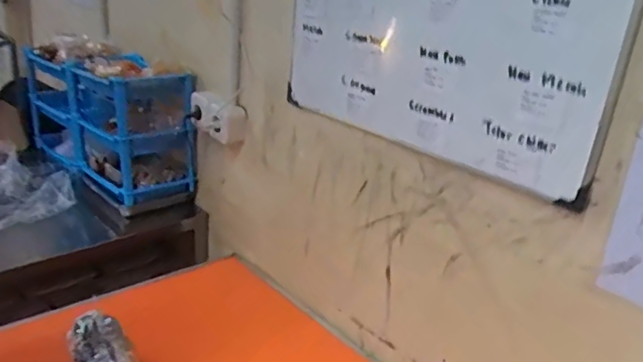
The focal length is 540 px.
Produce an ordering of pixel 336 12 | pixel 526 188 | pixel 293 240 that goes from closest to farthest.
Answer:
pixel 526 188 → pixel 336 12 → pixel 293 240

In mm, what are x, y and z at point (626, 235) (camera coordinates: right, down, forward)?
(365, 65, 649)

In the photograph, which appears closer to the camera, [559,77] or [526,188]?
[559,77]

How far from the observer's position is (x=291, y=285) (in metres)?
1.165

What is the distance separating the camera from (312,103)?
3.388 feet

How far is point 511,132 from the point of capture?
0.718 meters

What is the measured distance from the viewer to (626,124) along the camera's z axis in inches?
24.21

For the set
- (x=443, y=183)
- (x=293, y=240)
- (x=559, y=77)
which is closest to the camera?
(x=559, y=77)

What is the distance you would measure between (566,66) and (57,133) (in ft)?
4.570

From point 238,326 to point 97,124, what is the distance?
79.5 centimetres

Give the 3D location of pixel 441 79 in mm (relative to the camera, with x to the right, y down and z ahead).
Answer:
(171, -145, 774)

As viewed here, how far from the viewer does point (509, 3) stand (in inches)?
26.61

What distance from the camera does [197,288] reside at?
1.106 metres

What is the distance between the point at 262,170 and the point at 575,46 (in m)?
0.764

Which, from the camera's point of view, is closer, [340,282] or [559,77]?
[559,77]

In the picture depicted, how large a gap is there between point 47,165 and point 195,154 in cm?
41.9

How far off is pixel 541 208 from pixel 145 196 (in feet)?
3.043

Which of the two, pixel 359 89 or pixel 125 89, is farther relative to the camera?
pixel 125 89

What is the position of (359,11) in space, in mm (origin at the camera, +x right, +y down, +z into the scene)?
(63, -279, 892)

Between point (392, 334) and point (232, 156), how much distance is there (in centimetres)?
56.6

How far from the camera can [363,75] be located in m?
0.900

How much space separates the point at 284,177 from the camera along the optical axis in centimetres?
117.6

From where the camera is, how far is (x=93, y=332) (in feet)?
2.923
